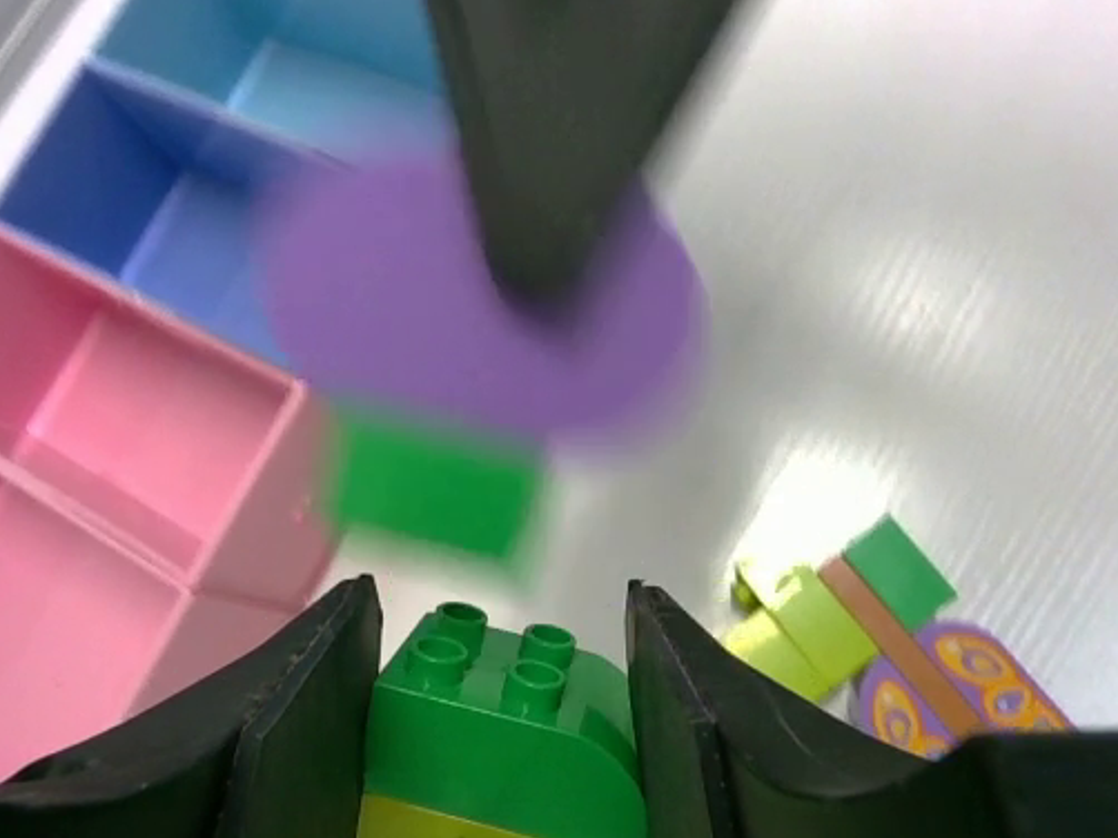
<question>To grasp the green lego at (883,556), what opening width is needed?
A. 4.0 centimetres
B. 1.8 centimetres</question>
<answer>B</answer>
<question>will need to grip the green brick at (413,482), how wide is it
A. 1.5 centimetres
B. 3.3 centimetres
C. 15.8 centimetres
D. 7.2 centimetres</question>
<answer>A</answer>
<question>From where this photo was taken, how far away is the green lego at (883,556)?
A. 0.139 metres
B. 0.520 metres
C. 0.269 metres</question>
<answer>C</answer>
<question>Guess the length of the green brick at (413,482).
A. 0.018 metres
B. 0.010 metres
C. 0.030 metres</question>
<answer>C</answer>
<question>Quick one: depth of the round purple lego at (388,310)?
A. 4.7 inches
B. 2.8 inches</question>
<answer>A</answer>
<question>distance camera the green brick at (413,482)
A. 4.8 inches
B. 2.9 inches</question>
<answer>A</answer>
